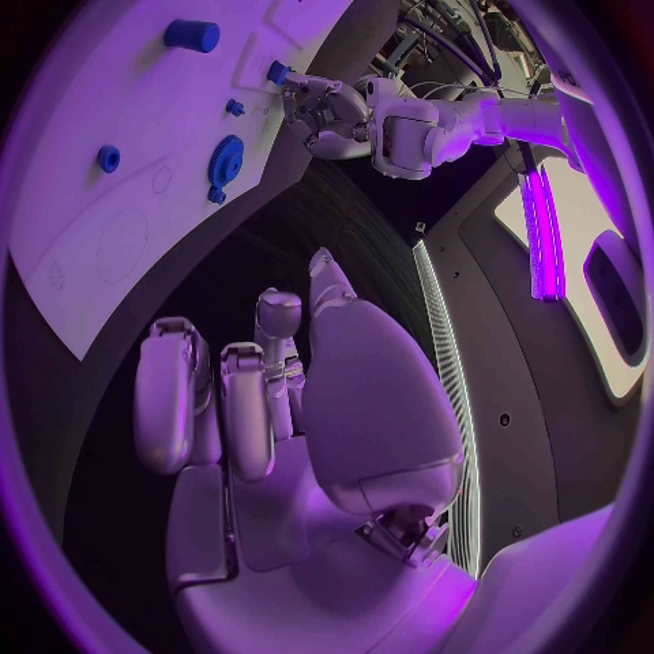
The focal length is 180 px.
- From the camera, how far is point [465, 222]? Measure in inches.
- ~72.5 in
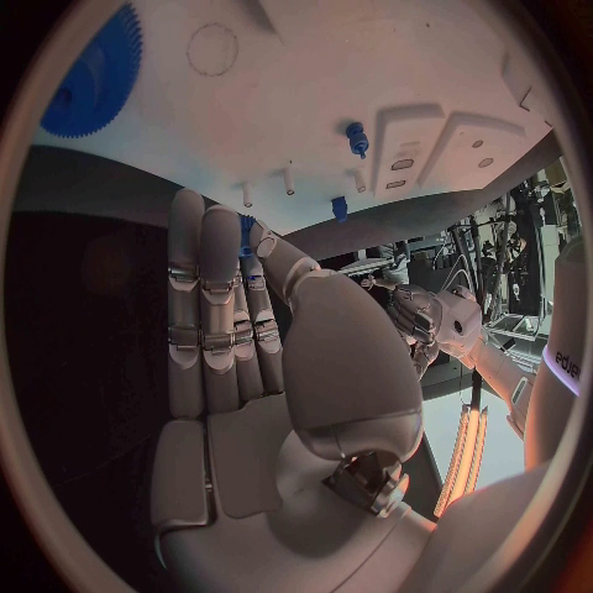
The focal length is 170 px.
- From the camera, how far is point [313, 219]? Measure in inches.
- ~10.1 in
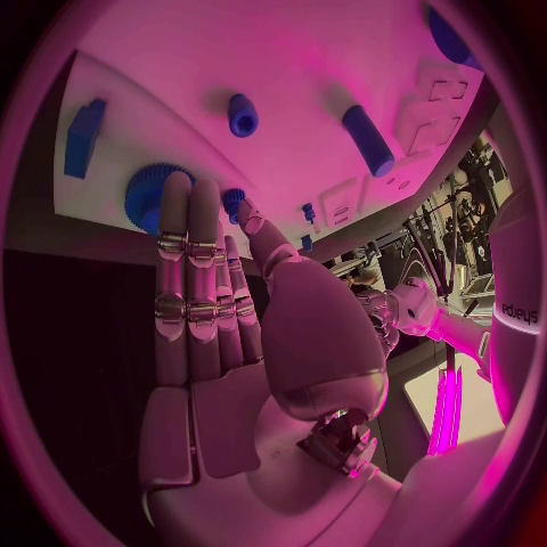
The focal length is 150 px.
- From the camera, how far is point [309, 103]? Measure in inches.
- ~2.4 in
